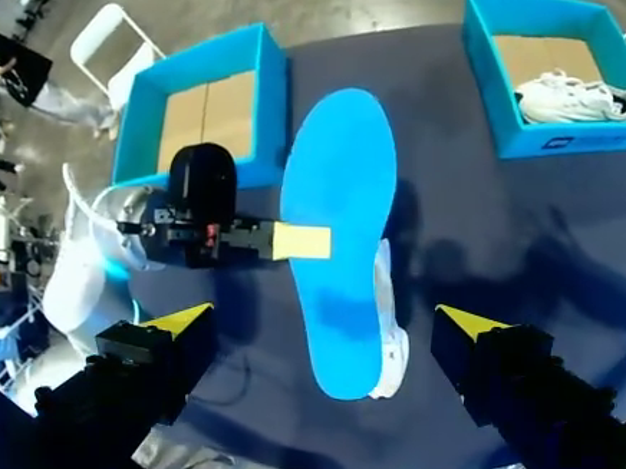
From the look of it, the spot at x=200, y=162 is 24 cm from the camera.
The distance between the lens and the spot at x=365, y=17 is 138 cm.
Straight-line distance, the spot at x=365, y=17 to the spot at x=88, y=95: 267 cm.
Comparing the spot at x=457, y=112 and the spot at x=88, y=95, the smaller distance from the camera belongs to the spot at x=457, y=112.
From the viewpoint of this photo, the spot at x=249, y=15 is 162 cm away.
The estimated depth of the spot at x=243, y=389 from the camera is 58 cm.
